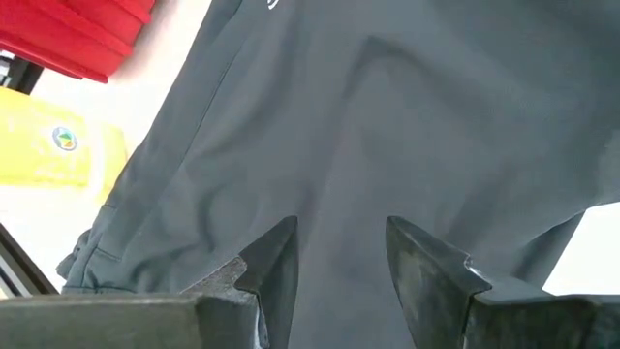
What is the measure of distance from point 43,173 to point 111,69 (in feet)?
0.363

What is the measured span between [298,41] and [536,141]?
6.20 inches

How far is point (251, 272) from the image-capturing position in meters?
0.066

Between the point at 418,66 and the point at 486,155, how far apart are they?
0.066m

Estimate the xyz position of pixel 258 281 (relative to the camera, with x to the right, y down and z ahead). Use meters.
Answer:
(-0.011, 0.021, 0.062)

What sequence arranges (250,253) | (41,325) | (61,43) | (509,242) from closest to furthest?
(41,325)
(250,253)
(509,242)
(61,43)

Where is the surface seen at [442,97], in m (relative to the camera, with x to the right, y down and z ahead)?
(0.076, -0.047, 0.184)

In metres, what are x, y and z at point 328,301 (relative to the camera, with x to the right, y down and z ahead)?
(0.010, 0.075, 0.190)

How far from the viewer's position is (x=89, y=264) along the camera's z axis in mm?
249

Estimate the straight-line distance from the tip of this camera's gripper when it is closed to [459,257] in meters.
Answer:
0.044

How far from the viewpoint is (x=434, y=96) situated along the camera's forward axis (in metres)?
0.186

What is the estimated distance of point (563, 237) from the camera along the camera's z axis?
0.517ft

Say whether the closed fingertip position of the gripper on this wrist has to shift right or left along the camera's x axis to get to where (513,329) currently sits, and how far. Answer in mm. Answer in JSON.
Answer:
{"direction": "right", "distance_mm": 20}

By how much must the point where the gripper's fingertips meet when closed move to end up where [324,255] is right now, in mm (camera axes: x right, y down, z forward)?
(-3, 29, 84)

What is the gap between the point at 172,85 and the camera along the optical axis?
252mm

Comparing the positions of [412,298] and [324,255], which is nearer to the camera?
[412,298]

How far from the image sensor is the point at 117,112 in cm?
28.1

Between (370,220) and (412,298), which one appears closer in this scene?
(412,298)

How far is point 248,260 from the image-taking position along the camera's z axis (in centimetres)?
7.2

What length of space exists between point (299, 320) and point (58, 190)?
0.200 meters

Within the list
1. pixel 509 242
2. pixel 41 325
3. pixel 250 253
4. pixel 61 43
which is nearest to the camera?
pixel 41 325

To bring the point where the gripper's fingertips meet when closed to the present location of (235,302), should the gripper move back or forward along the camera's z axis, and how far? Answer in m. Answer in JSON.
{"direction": "back", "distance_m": 0.062}

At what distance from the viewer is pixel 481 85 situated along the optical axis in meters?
0.173

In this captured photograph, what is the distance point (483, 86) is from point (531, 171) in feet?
0.170

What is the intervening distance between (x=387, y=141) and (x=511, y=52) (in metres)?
0.082

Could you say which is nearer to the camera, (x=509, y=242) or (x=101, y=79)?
(x=509, y=242)

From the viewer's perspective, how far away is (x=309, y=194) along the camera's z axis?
0.669ft
